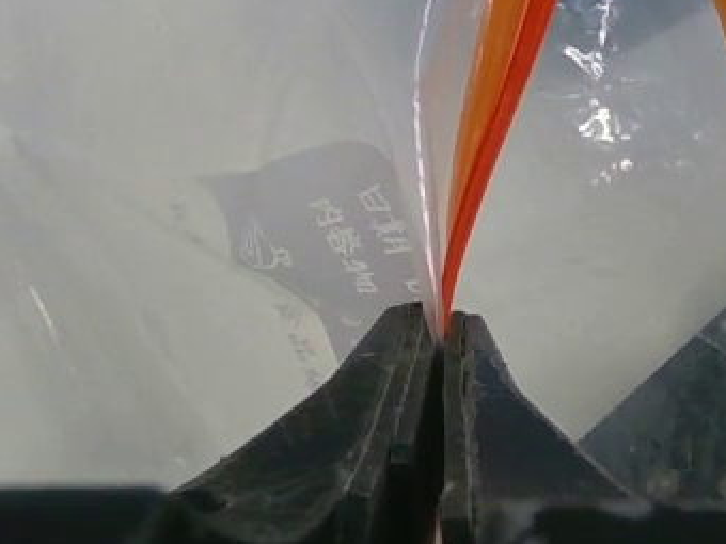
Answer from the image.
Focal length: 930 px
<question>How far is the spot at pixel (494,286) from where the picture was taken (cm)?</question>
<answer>50.4</answer>
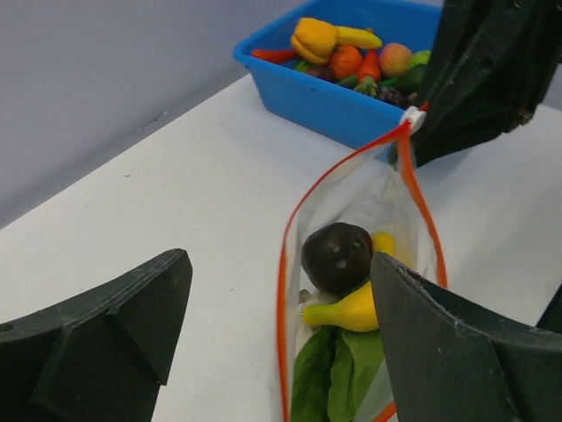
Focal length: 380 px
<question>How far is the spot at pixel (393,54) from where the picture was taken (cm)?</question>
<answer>70.7</answer>
